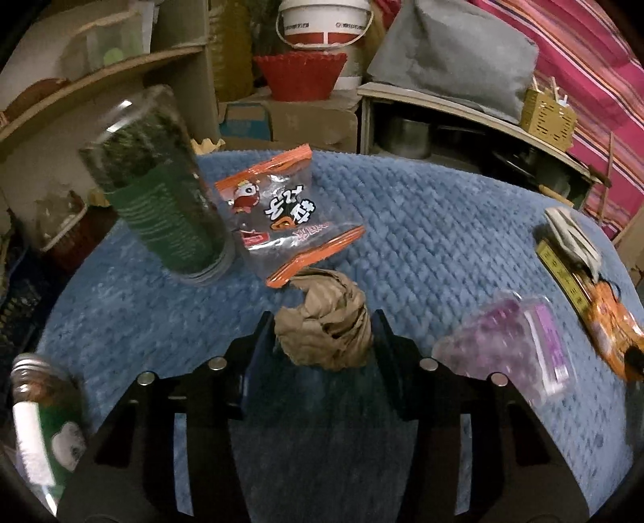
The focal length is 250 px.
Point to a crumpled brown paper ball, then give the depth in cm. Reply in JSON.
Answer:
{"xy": [333, 326], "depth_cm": 9.4}

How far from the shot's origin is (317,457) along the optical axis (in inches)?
3.52

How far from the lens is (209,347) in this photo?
0.418ft

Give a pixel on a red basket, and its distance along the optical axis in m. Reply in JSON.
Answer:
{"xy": [300, 74], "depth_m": 0.460}

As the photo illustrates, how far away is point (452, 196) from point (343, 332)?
19.3 cm

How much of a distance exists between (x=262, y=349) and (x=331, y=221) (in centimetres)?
9.1

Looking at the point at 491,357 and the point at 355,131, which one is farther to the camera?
the point at 355,131

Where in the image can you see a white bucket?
[322, 24]

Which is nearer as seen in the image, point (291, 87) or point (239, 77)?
point (291, 87)

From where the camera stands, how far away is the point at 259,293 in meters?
0.15

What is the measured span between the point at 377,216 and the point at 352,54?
698 millimetres

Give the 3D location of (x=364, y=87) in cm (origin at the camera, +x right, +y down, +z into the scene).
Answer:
(10.4, -41.6, 50.7)

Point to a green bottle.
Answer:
(44,419)

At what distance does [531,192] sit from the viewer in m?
0.24

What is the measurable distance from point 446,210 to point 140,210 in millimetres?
230

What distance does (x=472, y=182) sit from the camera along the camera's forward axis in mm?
236

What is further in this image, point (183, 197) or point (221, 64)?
point (221, 64)

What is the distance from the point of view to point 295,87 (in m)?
0.49

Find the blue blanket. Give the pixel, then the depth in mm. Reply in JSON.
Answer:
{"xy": [423, 225], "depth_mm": 192}

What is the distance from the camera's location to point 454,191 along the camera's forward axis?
0.726ft

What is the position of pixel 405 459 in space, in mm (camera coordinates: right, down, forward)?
(40, 99, 86)

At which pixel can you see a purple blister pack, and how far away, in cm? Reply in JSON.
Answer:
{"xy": [519, 342], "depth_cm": 11.6}

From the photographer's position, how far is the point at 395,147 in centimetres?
65.0
